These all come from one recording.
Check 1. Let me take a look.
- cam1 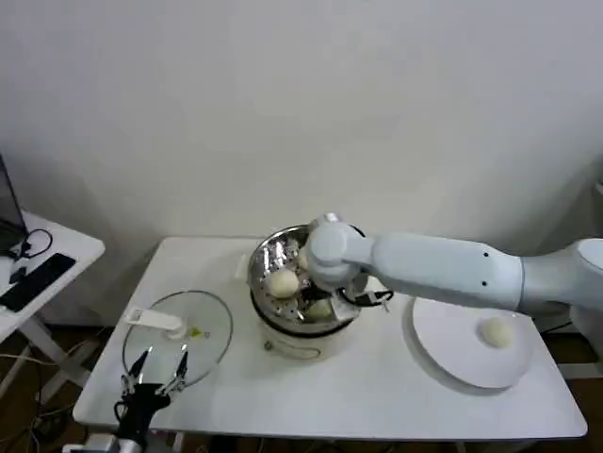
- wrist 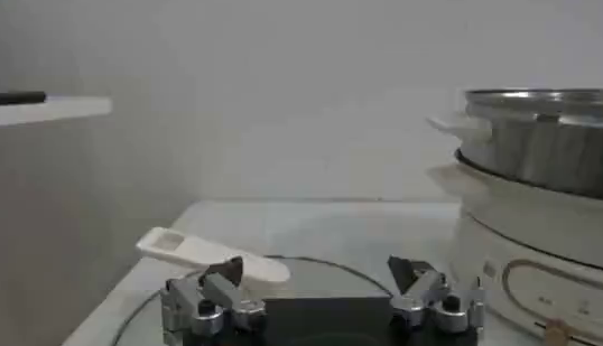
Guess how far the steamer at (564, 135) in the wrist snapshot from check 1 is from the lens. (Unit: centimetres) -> 29.1
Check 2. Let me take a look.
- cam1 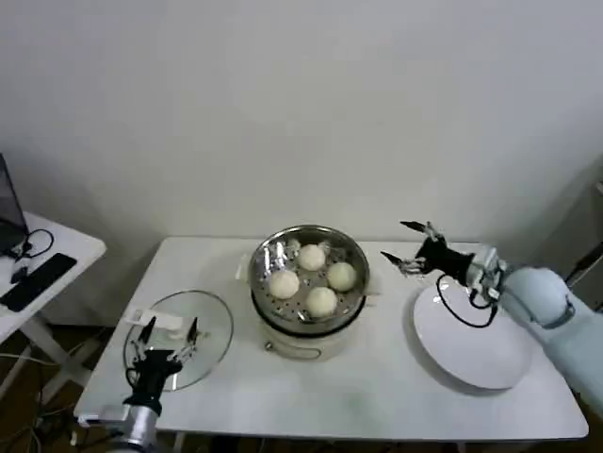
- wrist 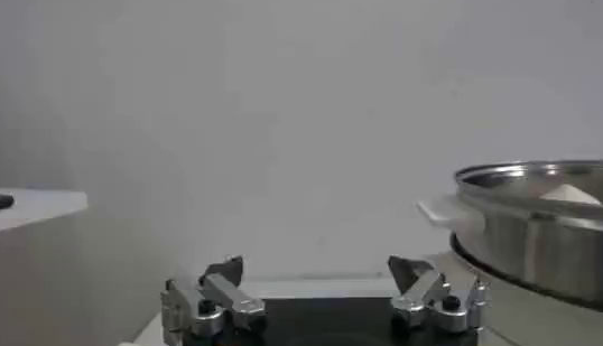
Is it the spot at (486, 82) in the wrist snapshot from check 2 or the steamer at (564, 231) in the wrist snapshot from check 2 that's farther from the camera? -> spot at (486, 82) in the wrist snapshot from check 2
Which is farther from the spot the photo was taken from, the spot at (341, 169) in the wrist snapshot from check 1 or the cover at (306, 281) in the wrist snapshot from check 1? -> spot at (341, 169) in the wrist snapshot from check 1
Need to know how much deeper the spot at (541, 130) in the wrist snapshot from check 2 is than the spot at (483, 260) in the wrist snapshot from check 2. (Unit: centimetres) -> 31.8
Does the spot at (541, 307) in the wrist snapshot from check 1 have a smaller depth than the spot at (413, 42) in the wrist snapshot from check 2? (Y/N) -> Y
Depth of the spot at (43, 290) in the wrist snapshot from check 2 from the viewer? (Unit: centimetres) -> 74.7
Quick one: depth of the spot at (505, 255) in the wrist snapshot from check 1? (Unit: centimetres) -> 34.8
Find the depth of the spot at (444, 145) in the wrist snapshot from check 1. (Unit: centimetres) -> 71.0
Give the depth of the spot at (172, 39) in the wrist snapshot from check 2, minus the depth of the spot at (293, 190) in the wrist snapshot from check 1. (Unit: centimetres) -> -10.8
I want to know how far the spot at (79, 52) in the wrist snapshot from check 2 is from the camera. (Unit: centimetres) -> 66.0
